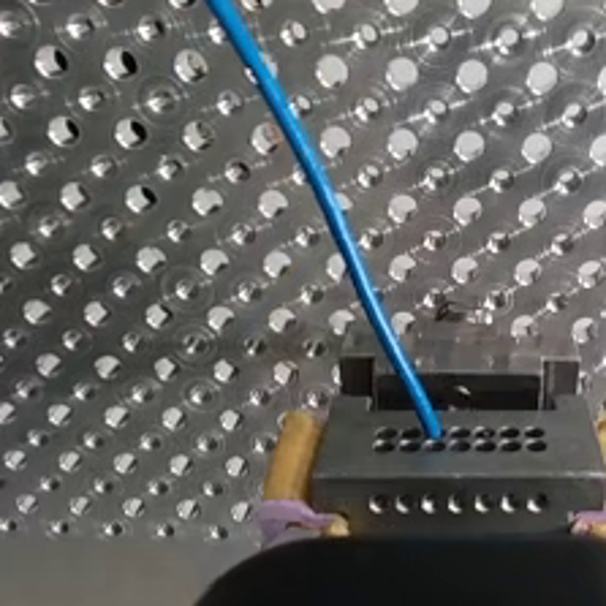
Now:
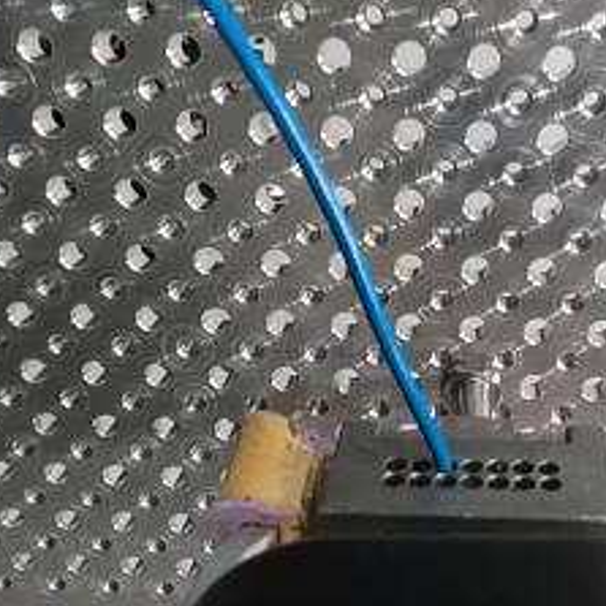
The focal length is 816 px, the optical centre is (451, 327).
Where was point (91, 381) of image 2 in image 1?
[93, 322]
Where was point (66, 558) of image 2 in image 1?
[69, 500]
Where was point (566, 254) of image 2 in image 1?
[556, 193]
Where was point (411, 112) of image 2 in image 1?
[403, 51]
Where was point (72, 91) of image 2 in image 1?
[72, 30]
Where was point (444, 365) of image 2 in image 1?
[437, 306]
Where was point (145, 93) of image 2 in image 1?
[143, 33]
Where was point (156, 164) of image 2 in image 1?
[154, 104]
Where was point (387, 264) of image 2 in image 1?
[381, 205]
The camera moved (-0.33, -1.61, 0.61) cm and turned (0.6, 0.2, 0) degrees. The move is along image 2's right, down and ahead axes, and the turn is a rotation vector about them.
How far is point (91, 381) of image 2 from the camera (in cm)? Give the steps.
In image 1: (93, 322)
Lens distortion: small
With the camera's turn undone = (93, 322) rotated by (-0.6, -0.2, 0) degrees = (90, 331)
Shift in y = 331 − 381 = -50 px
Pixels from centre = 331 − 327 = 4 px
Depth = (focal length × move down − pixels from centre × move ahead) ÷ shift = (816 × (-1.61) − 4 × 0.61) ÷ (-50) = (-1313.76 − 2.44) ÷ (-50) = -1316.2 ÷ (-50) = 26.3 cm
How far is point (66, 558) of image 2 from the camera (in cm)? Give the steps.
In image 1: (69, 500)
Lens distortion: small
With the camera's turn undone = (69, 500) rotated by (-0.6, -0.2, 0) degrees = (65, 509)
Shift in y = 509 − 558 = -49 px
Pixels from centre = 509 − 327 = 182 px
Depth = (focal length × move down − pixels from centre × move ahead) ÷ shift = (816 × (-1.61) − 182 × 0.61) ÷ (-49) = (-1313.76 − 111.02) ÷ (-49) = -1424.78 ÷ (-49) = 29.1 cm
